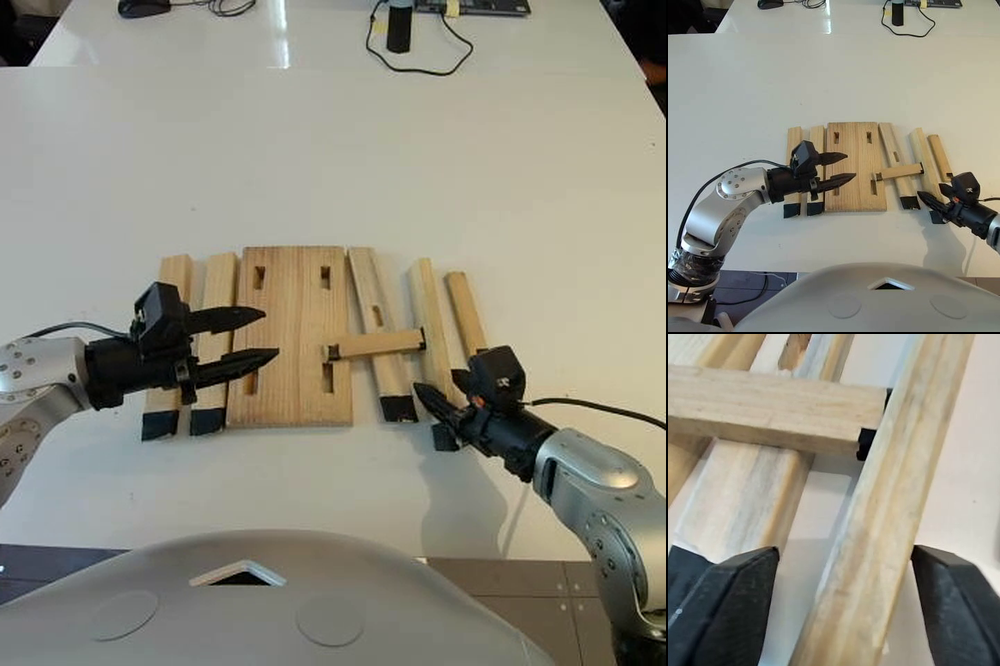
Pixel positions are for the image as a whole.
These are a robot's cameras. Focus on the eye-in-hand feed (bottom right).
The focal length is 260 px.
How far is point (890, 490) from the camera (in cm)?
8.9
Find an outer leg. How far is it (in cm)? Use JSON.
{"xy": [884, 513], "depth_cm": 8.6}
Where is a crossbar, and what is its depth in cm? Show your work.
Location: (747, 402)
Edge pixels: (731, 440), (740, 371)
Size in the image = √((740 − 731)² + (440 − 371)²) = 70 px
Real size ≈ 3.0 cm
Depth = focal length × real size ÷ size in the image = 260 × 3.0 ÷ 70 = 11.1 cm
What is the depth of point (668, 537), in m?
0.124
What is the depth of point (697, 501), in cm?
10.8
